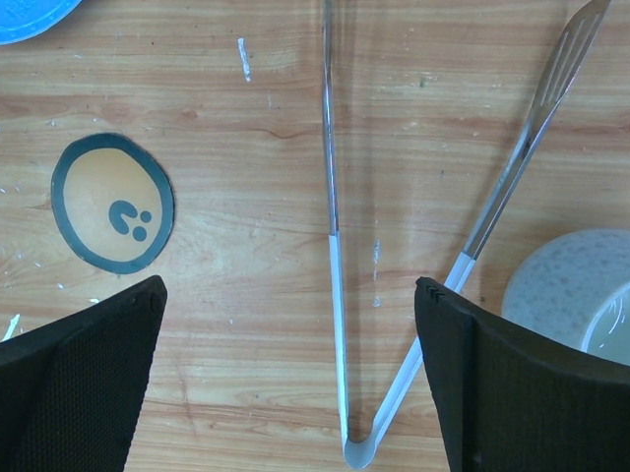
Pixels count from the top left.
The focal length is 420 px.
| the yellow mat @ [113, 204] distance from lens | 27.2 cm |
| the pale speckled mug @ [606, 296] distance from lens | 17.3 cm |
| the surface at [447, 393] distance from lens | 11.6 cm |
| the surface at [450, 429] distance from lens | 11.3 cm |
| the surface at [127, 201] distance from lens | 27.1 cm |
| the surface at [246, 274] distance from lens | 27.1 cm |
